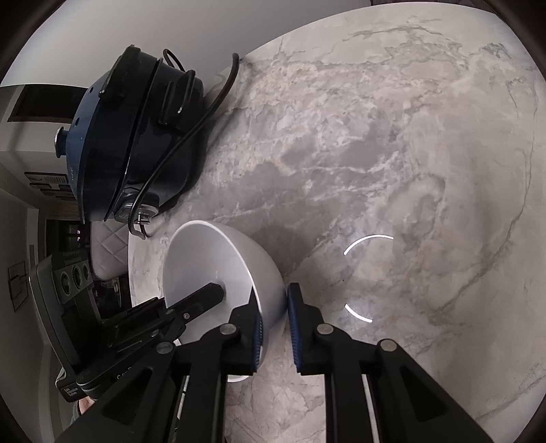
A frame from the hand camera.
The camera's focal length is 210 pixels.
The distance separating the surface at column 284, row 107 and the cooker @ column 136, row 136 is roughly 15 centimetres.
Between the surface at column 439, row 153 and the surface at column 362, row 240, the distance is 8 centimetres.
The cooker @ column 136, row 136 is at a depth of 16 centimetres.
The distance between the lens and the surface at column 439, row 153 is 9 centimetres.
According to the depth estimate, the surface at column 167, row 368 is 5 centimetres from the camera.
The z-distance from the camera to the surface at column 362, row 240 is 12 centimetres.
